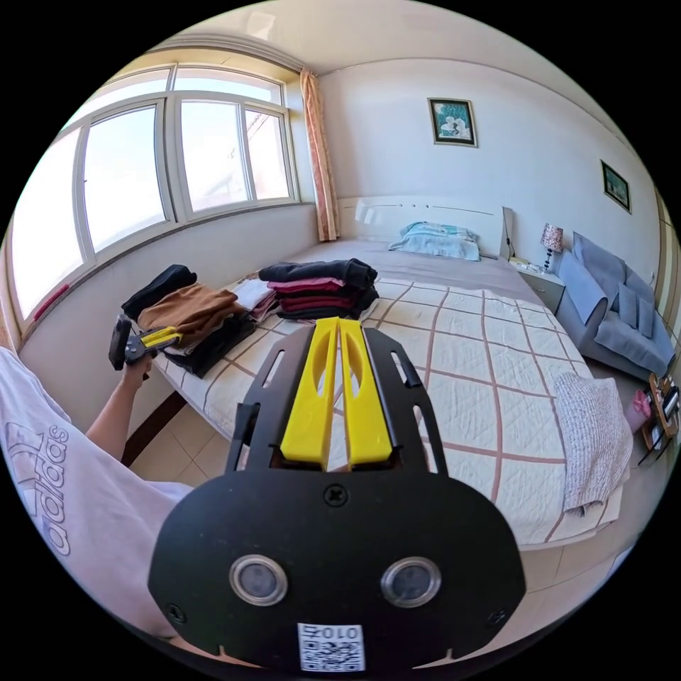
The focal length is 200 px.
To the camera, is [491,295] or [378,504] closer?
[378,504]

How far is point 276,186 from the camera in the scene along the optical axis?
1698 mm

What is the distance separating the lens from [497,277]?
3.390 ft

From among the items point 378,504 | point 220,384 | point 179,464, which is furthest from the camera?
point 179,464

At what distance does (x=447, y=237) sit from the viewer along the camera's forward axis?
4.902ft

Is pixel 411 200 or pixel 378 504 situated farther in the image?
pixel 411 200

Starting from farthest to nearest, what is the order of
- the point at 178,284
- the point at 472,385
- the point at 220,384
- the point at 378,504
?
the point at 178,284 → the point at 220,384 → the point at 472,385 → the point at 378,504

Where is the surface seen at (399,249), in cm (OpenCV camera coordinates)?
(53.7, -89.6, 165.7)

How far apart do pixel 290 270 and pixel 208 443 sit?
1.13 metres

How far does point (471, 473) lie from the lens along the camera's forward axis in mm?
273

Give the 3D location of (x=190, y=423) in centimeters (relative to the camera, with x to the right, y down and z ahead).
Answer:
(-106.0, 53.7, 109.8)

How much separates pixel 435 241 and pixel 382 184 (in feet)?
3.19

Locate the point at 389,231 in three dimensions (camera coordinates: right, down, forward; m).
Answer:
(0.551, -1.312, 2.007)

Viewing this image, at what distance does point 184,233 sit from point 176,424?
1.32 meters

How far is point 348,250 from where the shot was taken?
1732 mm

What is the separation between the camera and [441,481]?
46 mm

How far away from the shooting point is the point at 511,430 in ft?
1.03

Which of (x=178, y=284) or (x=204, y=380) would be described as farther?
(x=178, y=284)

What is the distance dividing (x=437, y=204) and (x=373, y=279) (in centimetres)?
175.0

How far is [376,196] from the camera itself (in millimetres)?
1856

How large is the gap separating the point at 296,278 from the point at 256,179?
178.5cm

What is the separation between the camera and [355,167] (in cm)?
173.1

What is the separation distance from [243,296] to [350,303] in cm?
50.1
